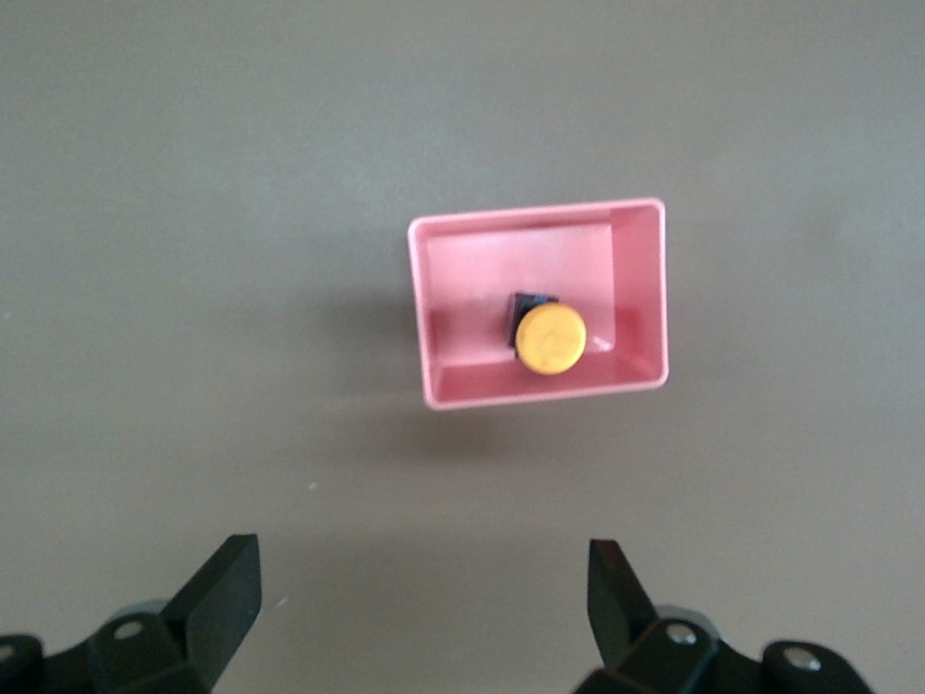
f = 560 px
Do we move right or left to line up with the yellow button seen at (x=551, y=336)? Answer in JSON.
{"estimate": "right"}
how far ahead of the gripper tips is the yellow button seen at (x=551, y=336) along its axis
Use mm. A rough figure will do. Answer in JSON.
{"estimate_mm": 153}
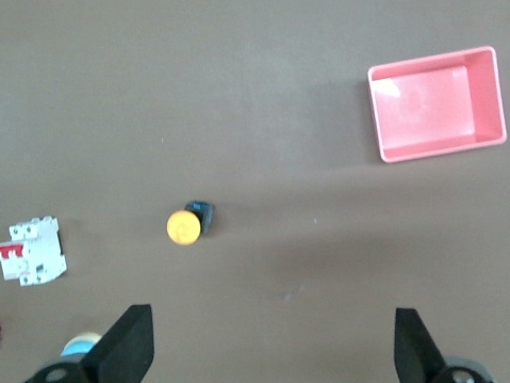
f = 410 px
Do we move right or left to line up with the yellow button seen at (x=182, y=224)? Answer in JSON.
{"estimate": "left"}
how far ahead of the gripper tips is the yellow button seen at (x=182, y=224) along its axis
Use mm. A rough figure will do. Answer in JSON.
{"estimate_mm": 295}
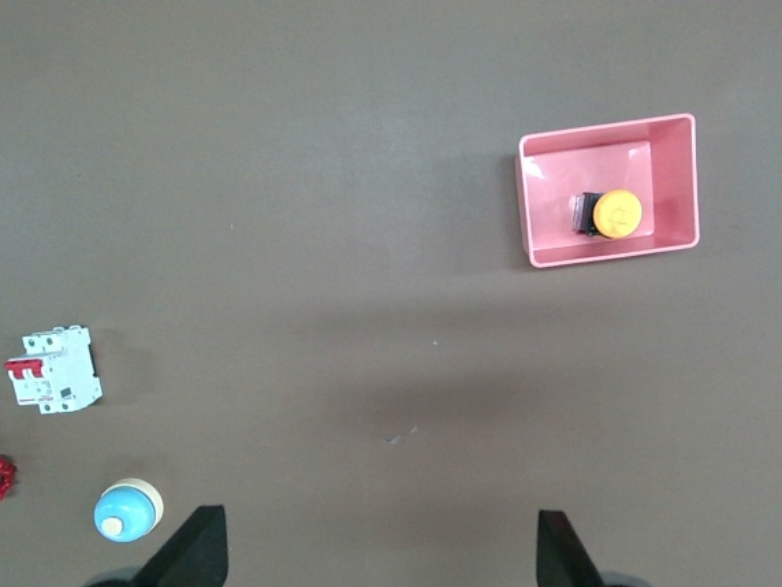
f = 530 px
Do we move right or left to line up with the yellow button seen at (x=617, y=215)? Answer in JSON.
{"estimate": "right"}
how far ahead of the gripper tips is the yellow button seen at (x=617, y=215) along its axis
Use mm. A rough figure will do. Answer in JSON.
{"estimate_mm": 281}
